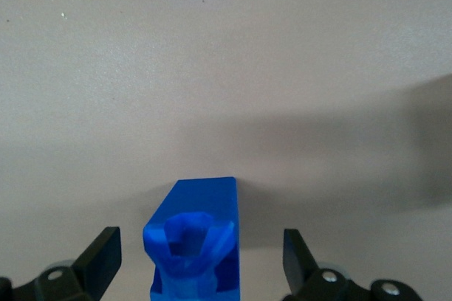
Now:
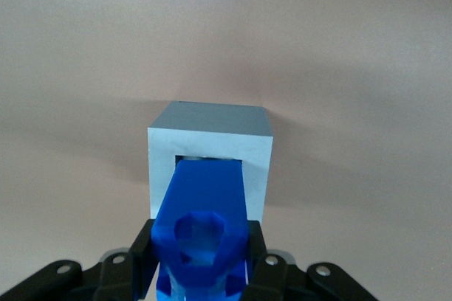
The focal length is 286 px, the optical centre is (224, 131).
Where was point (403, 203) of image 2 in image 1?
out of view
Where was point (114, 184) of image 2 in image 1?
[404, 219]
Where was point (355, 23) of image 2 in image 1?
out of view
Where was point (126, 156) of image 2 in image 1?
[416, 171]
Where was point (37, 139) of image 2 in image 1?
[287, 187]
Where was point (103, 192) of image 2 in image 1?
[390, 237]
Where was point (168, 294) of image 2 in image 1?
on the gripper
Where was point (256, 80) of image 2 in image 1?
out of view
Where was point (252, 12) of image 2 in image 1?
out of view
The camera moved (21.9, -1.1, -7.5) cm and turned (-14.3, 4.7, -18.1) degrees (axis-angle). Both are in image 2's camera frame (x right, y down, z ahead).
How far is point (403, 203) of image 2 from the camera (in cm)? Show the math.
Match in image 1: out of view, so can't triangulate
Depth by eye: about 30.5 cm
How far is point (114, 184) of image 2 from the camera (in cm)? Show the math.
Match in image 1: (404, 219)
Lens distortion: small
Corrected for the turn = (404, 219) rotated by (14.3, -4.7, 18.1) degrees = (342, 186)
Disparity in x = 342 - 114 = 228 px
Pixels from centre = 342 - 224 = 118 px
Depth = (focal length * move right - pixels from centre * move ahead) / disparity = (286 * 21.9 - 118 * (-7.5)) / 228 = (6263.4 - (-885)) / 228 = 7148.4 / 228 = 31.4 cm
